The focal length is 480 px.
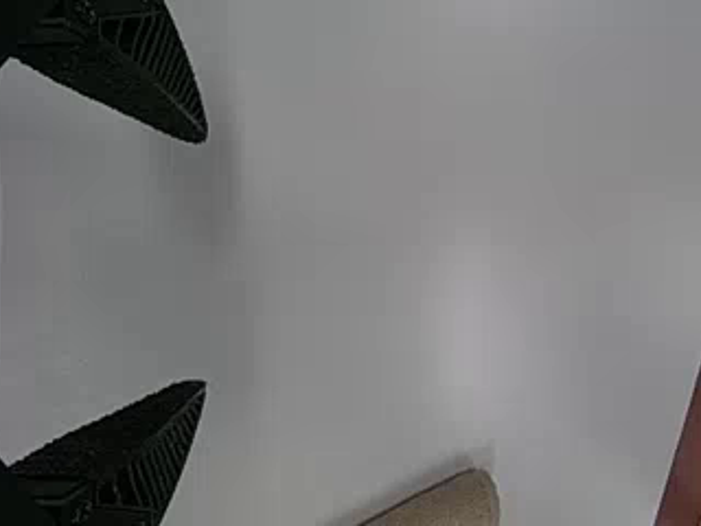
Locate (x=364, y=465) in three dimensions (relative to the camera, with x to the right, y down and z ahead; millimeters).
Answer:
(10, 132, 310)

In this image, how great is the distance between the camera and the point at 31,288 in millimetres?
203

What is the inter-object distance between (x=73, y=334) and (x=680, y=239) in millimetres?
427

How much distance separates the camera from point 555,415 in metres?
0.377

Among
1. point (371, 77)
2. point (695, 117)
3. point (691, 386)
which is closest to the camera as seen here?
point (371, 77)

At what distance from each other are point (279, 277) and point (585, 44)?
22.5cm

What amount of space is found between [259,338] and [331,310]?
0.041 metres

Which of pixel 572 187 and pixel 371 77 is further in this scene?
pixel 572 187

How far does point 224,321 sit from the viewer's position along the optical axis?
0.788 feet

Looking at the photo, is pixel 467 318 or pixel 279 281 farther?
pixel 467 318

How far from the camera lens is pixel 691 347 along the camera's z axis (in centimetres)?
43.3

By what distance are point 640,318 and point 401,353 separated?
23.5 centimetres

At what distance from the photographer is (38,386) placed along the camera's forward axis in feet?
0.712

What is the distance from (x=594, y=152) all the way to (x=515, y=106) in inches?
3.06

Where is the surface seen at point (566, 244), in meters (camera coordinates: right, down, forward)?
(0.150, -0.013, 0.317)

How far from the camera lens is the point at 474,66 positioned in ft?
0.809

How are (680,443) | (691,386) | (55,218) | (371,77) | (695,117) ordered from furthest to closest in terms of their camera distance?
(680,443) → (691,386) → (695,117) → (371,77) → (55,218)

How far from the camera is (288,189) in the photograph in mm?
231

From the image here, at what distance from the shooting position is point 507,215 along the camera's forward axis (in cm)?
28.9

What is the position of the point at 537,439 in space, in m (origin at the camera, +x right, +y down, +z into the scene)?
(0.155, 0.146, 0.378)

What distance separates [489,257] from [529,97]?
0.098 meters

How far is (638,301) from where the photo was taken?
0.373 m

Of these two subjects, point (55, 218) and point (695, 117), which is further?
point (695, 117)
